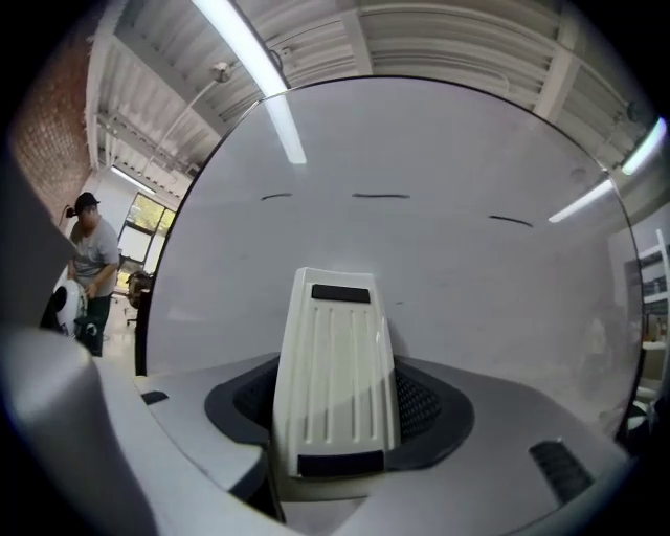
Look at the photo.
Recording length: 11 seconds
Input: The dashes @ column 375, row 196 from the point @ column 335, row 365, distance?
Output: 13.1 cm
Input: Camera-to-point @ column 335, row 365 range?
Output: 6.7 cm
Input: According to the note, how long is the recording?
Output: The recording is 11 seconds long.
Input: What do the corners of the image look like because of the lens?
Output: Dark, nearly black
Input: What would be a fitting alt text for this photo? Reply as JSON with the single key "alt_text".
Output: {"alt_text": "Wide-angle view of a glossy white board behind a pale ribbed piece, with a person in a cap off to the left"}
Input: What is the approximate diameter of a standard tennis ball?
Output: A standard tennis ball is about 6.7 centimetres across.
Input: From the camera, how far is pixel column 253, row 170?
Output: 18.8 cm
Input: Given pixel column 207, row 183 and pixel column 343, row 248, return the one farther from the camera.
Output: pixel column 207, row 183
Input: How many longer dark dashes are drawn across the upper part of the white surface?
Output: Three
